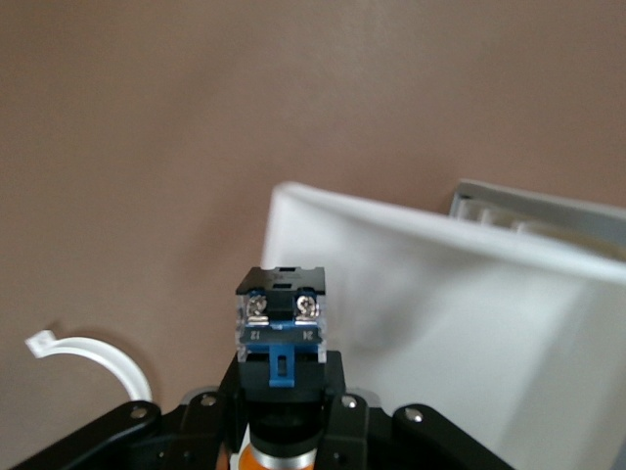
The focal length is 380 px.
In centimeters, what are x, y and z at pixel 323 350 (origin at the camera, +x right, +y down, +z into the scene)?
(0.3, 3.8, 12.6)

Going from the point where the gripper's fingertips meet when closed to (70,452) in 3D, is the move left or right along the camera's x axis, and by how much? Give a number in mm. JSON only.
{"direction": "left", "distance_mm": 51}

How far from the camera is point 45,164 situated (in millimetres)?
406

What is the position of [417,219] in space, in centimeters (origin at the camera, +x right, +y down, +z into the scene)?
(7.2, -1.2, 27.0)

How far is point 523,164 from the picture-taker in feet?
1.215

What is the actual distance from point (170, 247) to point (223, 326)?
0.108 metres

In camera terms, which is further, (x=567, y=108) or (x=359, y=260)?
(x=567, y=108)

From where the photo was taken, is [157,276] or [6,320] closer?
[157,276]

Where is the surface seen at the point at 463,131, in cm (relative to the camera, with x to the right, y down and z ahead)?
(14.4, -10.2, 36.8)

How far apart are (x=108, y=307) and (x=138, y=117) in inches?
8.74

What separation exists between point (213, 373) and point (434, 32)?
436mm

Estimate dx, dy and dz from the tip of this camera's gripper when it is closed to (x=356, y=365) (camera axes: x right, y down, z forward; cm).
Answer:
(4.2, 3.8, 12.3)

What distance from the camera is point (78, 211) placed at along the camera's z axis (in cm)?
41.7

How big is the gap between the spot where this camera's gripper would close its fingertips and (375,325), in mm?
129

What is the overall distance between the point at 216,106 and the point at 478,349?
32.0 cm

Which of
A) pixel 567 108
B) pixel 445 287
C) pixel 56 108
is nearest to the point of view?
pixel 445 287

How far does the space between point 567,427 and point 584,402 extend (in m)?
0.023

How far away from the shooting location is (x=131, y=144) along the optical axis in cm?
39.4

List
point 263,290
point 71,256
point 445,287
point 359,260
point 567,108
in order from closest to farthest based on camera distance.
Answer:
point 263,290 → point 445,287 → point 359,260 → point 567,108 → point 71,256

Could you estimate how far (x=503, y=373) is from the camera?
0.264 m

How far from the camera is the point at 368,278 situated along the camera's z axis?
0.278 meters

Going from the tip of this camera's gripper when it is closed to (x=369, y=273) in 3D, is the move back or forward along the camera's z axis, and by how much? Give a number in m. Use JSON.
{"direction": "forward", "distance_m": 0.113}

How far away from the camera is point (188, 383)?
45.9cm

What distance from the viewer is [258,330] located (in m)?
0.126

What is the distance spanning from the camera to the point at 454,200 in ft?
1.195

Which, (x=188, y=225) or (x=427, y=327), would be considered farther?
(x=188, y=225)

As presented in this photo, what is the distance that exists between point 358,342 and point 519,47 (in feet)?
0.999
